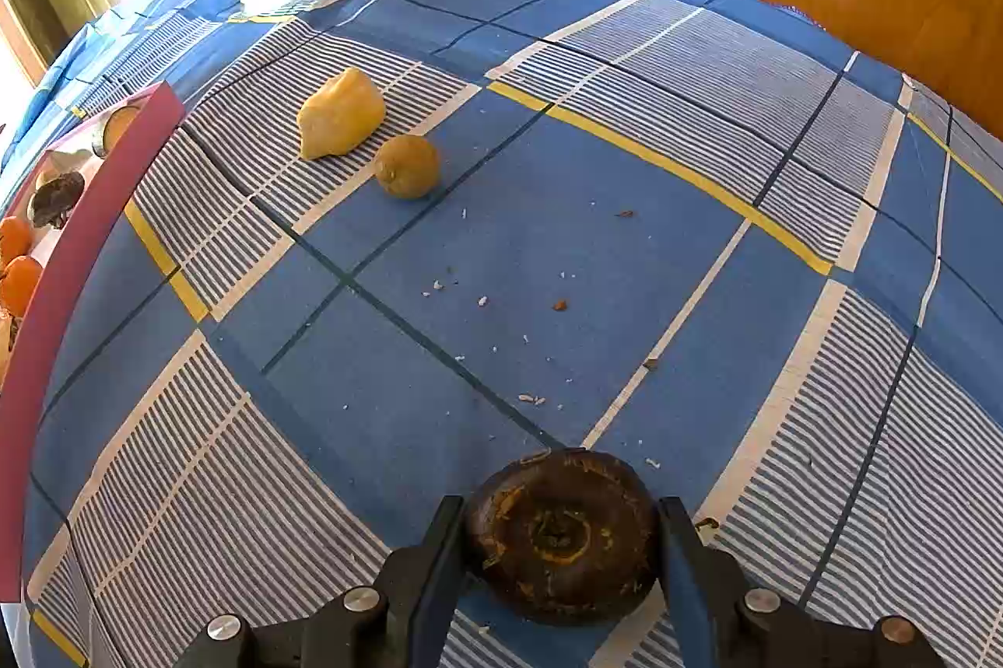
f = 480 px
Operator: Is the small tan ball-shaped fruit at (404, 166) farther from the camera than the dark brown round fruit at (563, 541), or is it the other way around?
Robot: The small tan ball-shaped fruit.
Operator: What's the grasp width for the dark brown round fruit at (563, 541)?
Robot: About 0.044 meters.
Operator: depth from camera for the cloth at (836, 320)
Robot: About 0.143 meters.
